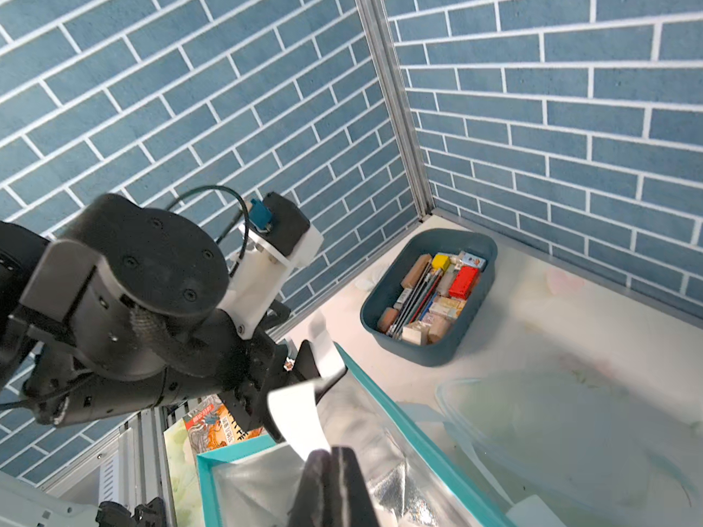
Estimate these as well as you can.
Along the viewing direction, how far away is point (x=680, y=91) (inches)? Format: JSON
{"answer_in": 15.6}
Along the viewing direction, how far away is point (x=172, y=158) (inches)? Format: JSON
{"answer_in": 23.3}
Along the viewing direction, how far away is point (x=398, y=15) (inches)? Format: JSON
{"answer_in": 25.0}
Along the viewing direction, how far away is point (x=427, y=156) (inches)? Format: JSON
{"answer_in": 31.9}
